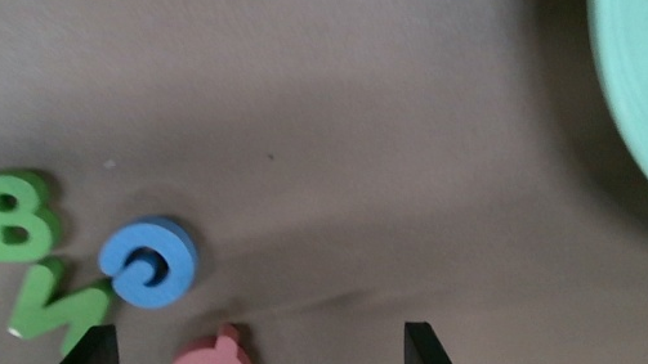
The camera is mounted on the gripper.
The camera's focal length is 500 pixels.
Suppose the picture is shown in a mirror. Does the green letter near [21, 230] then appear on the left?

No

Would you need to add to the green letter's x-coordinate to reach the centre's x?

Yes

